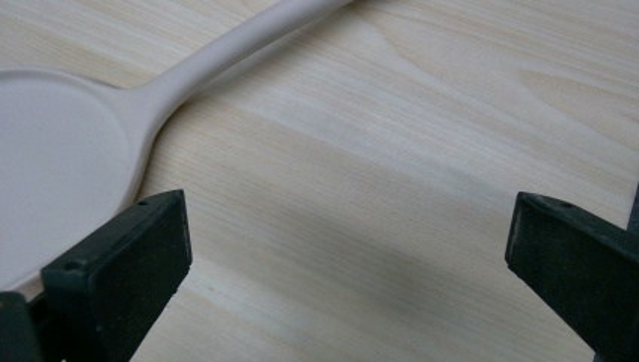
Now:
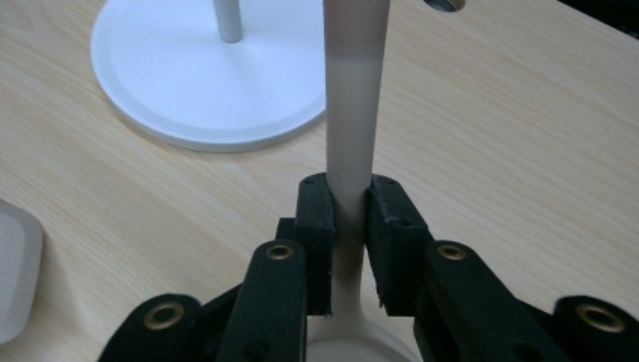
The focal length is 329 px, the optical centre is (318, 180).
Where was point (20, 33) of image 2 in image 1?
out of view
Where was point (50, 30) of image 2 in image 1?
out of view
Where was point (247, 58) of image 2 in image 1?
out of view
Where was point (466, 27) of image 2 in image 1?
out of view
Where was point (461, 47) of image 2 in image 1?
out of view
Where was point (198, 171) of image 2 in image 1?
out of view
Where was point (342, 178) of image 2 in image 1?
moved
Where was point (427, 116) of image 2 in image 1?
out of view
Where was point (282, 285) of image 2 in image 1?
on the gripper
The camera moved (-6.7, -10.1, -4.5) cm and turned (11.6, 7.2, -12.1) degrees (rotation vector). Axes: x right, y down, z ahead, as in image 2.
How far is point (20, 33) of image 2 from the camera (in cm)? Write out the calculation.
In image 1: out of view, so can't triangulate
Depth by eye ≈ 25.6 cm
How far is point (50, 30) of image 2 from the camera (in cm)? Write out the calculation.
In image 1: out of view, so can't triangulate
Depth by eye ≈ 26.1 cm
